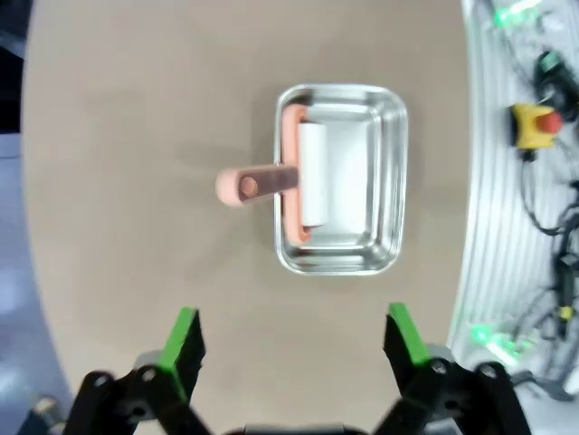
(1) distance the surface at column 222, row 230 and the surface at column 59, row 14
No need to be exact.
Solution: approximately 38 cm
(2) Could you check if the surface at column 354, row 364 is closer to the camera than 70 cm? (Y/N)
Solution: Y
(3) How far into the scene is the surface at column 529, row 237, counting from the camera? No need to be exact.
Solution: approximately 55 cm
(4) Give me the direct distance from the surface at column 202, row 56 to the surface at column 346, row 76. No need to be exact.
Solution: approximately 16 cm
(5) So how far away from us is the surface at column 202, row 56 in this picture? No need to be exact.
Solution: approximately 33 cm
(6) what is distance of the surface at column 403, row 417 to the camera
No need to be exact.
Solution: approximately 7 cm
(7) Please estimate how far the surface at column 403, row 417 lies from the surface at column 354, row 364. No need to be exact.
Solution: approximately 38 cm
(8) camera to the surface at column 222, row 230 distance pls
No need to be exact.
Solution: approximately 37 cm
